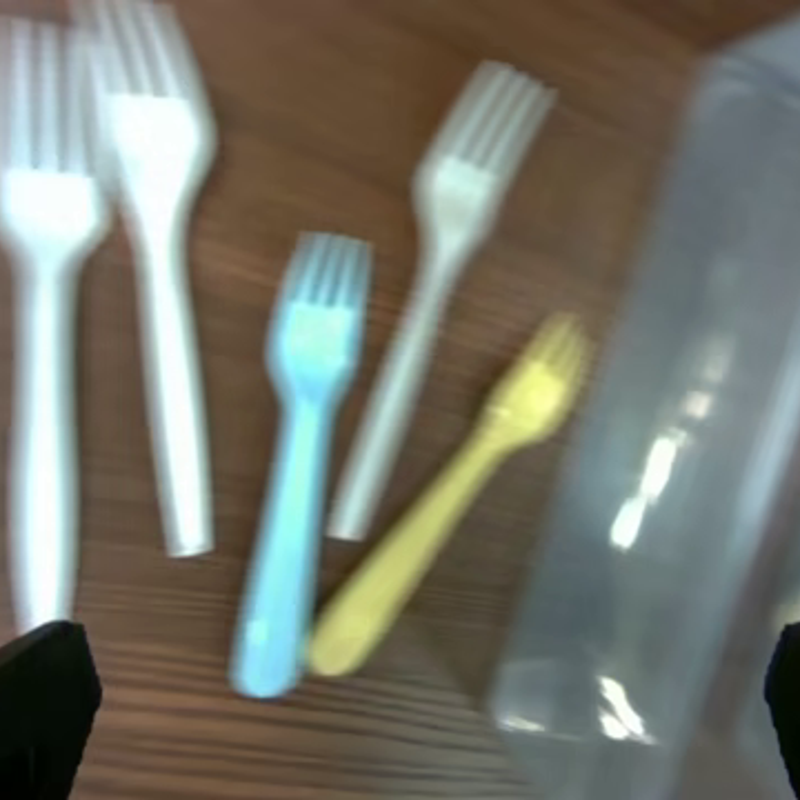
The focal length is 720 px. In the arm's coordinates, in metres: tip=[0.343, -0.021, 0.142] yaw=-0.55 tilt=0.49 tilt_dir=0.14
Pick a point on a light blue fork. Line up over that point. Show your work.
Light blue fork: pixel (316, 325)
Where the gripper would land: (255, 438)
Offset right in the picture ≈ 0.019 m
Offset up in the picture ≈ 0.038 m
Picture right, in the arm's axes = (cos(yaw), sin(yaw)) = (cos(-0.55), sin(-0.55)) = (0.853, -0.523)
Picture up, in the arm's axes = (-sin(yaw), cos(yaw)) = (0.523, 0.853)
Move = offset right × picture right + offset up × picture up = 0.019 × (0.853, -0.523) + 0.038 × (0.523, 0.853) = (0.036, 0.022) m
New position = tip + move = (0.343, -0.021) + (0.036, 0.022) = (0.379, 0.001) m
Length of the move = √(0.036² + 0.022²) = 0.042 m
Lined up before moving (within 0.02 m)? 0.042 ≥ 0.02, so no
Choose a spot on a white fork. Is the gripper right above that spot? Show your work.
White fork: pixel (45, 210)
Where the gripper would land: (255, 438)
Offset right in the picture ≈ -0.057 m
Offset up in the picture ≈ 0.070 m
Picture right, in the arm's axes = (cos(yaw), sin(yaw)) = (cos(-0.55), sin(-0.55)) = (0.853, -0.523)
Picture up, in the arm's axes = (-sin(yaw), cos(yaw)) = (0.523, 0.853)
Move = offset right × picture right + offset up × picture up = -0.057 × (0.853, -0.523) + 0.070 × (0.523, 0.853) = (-0.012, 0.090) m
New position = tip + move = (0.343, -0.021) + (-0.012, 0.090) = (0.331, 0.069) m
Length of the move = √((-0.012)² + 0.090²) = 0.091 m
Lined up (within 0.02 m)? 0.091 ≥ 0.02, so no
